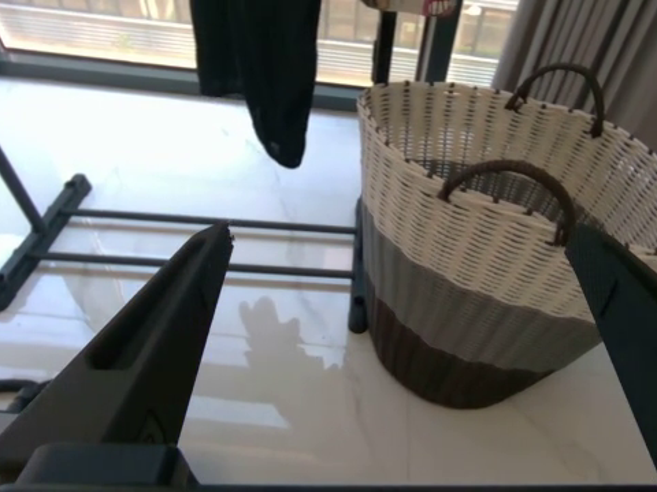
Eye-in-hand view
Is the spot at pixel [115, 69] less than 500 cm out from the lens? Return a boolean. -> True
